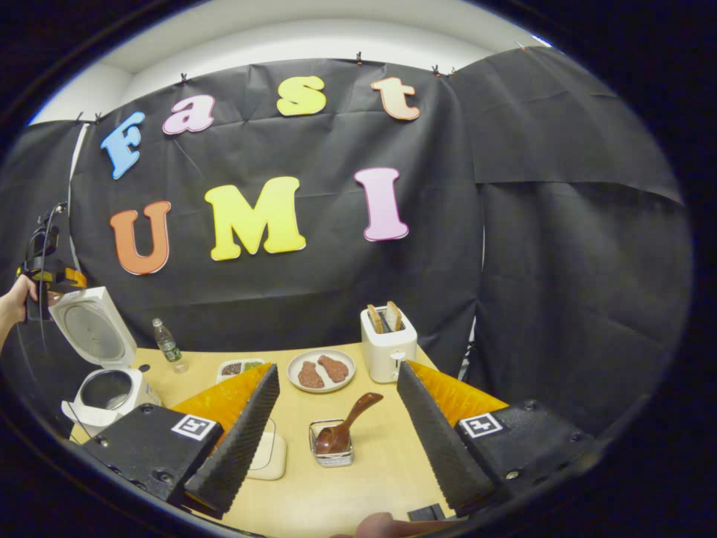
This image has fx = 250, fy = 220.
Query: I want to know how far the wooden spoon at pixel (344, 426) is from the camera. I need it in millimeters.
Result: 326 mm
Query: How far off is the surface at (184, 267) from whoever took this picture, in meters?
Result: 0.722 m
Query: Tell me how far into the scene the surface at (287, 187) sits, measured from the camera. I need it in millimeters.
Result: 796 mm
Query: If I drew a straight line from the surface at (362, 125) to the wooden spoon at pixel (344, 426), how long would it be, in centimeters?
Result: 105.7 cm
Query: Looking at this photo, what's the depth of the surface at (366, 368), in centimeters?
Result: 67.3 cm
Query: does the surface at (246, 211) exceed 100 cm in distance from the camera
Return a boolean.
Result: false
